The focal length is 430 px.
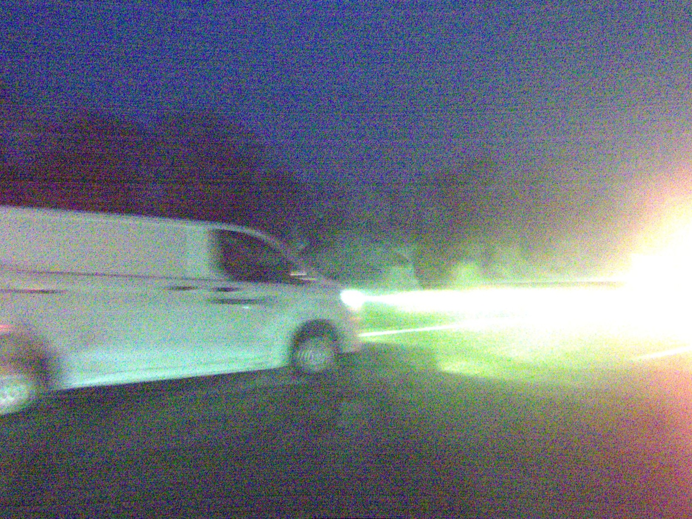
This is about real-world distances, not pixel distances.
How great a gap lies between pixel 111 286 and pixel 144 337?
0.61 metres

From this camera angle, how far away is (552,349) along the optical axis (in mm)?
7345

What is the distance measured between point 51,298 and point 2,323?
40 cm

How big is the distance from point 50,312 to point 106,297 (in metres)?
0.46

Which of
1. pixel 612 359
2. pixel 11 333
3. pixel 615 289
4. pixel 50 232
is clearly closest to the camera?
pixel 11 333

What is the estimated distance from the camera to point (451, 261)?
61.4 meters

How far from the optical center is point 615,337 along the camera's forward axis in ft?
27.7

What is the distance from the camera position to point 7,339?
154 inches

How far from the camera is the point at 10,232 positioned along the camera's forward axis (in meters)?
4.09

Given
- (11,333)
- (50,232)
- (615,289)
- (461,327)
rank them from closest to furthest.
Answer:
1. (11,333)
2. (50,232)
3. (461,327)
4. (615,289)

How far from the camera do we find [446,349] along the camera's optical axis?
23.5ft

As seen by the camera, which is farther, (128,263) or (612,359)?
(612,359)

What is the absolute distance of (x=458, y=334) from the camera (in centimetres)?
872

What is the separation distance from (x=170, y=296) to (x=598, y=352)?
6.69 m

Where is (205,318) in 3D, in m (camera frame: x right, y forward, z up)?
(-1.64, 5.03, -0.66)

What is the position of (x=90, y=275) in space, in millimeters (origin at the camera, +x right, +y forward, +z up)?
(-2507, 4272, -150)

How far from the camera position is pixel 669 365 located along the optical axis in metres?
6.18

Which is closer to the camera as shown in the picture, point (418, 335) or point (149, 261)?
point (149, 261)

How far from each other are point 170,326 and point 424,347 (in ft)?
14.1

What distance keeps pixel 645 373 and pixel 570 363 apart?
935 mm

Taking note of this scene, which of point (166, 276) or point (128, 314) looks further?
point (166, 276)

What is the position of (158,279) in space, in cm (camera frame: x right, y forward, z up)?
(-204, 472, -21)

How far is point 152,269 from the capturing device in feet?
14.9
